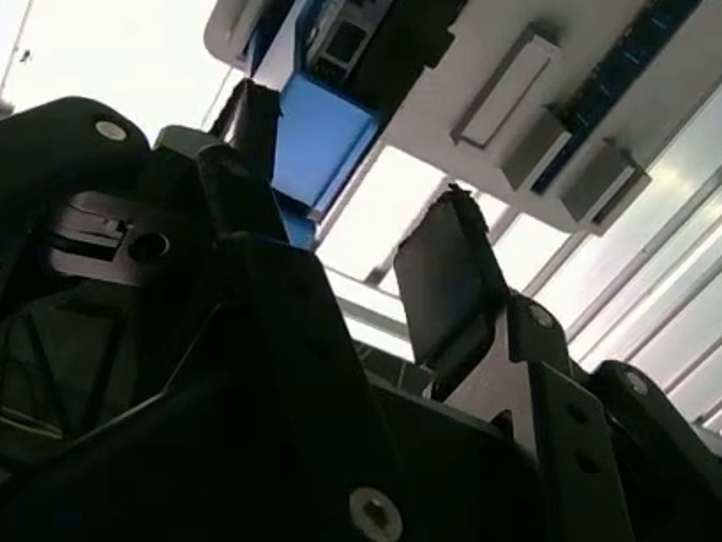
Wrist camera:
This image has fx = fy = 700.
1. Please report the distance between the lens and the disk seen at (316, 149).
about 150 millimetres
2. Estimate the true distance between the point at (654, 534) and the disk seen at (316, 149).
about 93 millimetres
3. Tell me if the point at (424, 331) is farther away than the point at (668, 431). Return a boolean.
true
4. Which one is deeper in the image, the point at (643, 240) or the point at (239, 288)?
the point at (643, 240)
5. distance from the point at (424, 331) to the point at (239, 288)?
about 59 millimetres
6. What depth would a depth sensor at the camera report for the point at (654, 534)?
about 103 millimetres
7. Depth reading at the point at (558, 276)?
about 382 millimetres
